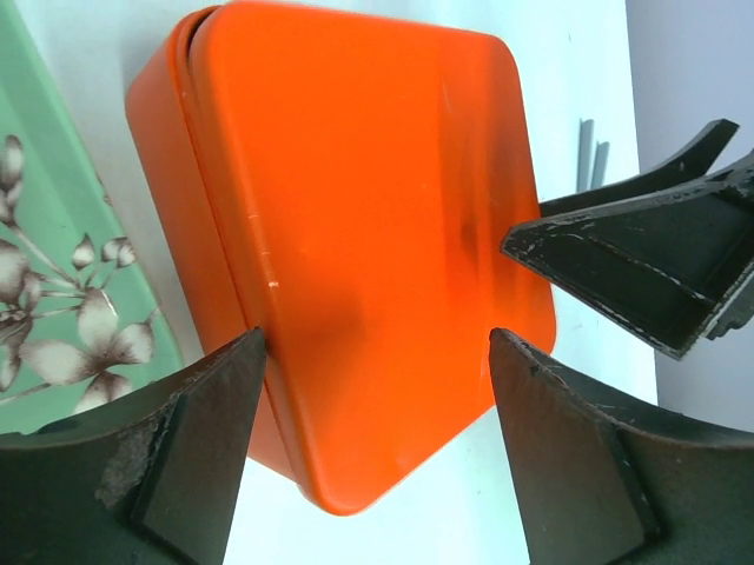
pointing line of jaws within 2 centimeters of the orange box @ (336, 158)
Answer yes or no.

No

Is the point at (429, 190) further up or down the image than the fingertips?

Up

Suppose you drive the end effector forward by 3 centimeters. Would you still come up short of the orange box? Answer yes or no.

Yes

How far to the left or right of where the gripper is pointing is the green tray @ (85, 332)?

10.6 centimeters left

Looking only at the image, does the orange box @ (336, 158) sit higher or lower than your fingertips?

Higher

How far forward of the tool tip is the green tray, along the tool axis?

About 1.2 centimeters

